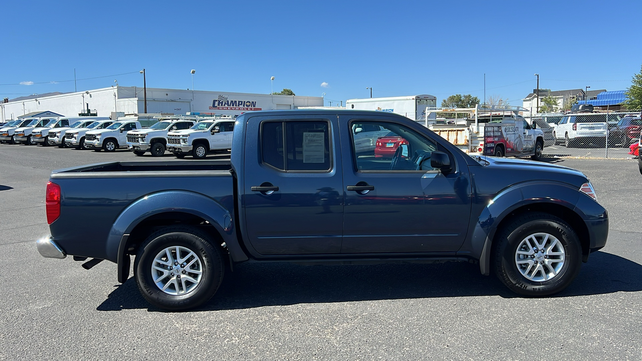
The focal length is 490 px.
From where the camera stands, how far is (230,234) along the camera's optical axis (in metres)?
4.40

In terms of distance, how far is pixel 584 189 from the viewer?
473 centimetres

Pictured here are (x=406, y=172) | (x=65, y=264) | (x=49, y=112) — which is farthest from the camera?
(x=49, y=112)

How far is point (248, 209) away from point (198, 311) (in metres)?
1.05

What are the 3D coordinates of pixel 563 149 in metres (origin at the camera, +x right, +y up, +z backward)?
(12.97, 1.68, -25.98)

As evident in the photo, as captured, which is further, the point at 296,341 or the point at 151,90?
the point at 151,90

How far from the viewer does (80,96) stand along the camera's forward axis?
6003 centimetres

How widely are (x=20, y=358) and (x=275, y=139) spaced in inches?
104

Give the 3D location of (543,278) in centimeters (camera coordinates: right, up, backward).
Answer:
(211, -93, -461)

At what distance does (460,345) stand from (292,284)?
1998mm

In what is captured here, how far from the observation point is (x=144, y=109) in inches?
1951

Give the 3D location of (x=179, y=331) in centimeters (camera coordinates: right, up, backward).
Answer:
(-117, -125, -403)

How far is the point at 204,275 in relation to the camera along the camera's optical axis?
4430mm

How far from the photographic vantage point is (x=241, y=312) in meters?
4.40

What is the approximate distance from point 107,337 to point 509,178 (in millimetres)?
3792

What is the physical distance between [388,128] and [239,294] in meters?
2.22

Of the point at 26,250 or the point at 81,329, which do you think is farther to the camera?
the point at 26,250

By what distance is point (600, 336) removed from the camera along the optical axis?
378 cm

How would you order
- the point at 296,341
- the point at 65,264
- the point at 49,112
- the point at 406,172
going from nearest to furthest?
the point at 296,341, the point at 406,172, the point at 65,264, the point at 49,112

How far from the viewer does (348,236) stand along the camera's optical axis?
450 cm

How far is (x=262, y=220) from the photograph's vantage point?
14.5ft

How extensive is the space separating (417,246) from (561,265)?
137 cm

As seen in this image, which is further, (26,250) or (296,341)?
(26,250)
